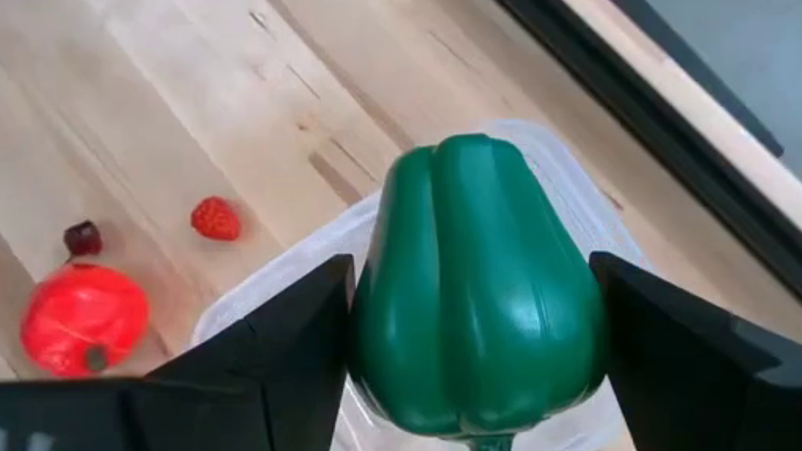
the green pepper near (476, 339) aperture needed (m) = 0.04
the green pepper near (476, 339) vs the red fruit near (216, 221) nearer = green pepper
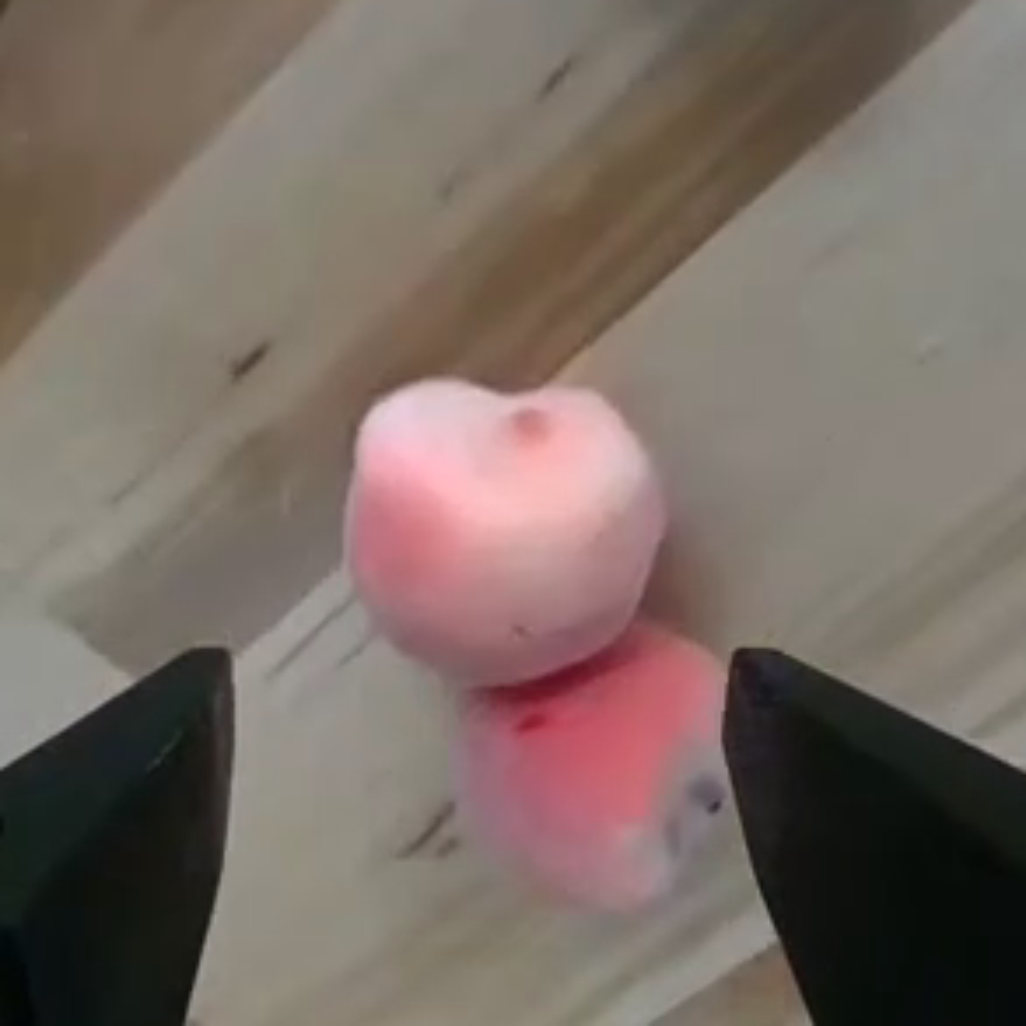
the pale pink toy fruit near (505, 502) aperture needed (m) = 0.03
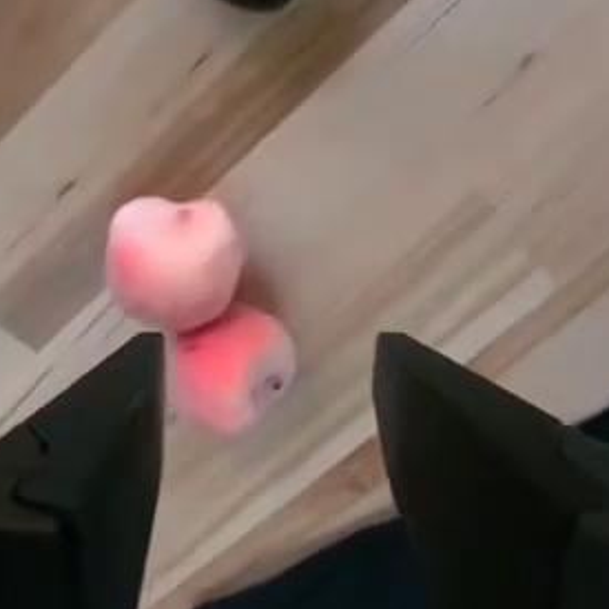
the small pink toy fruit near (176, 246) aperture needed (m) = 0.03
